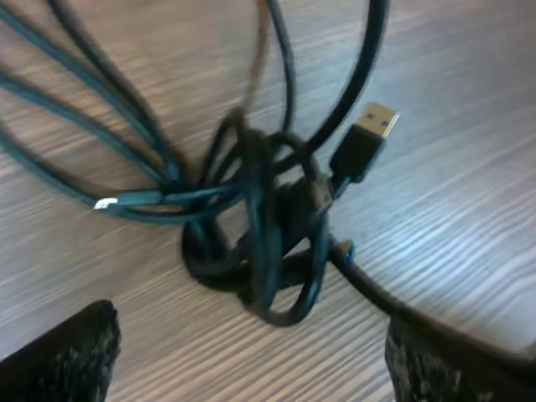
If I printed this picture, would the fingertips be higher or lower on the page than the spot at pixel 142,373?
higher

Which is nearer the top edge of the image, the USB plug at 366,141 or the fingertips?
the USB plug at 366,141

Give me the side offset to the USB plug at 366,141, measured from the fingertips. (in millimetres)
right: 42 millimetres

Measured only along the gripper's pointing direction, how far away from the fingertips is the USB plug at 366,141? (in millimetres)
71 millimetres

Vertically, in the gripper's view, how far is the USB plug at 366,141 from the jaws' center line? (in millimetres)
up: 21 millimetres

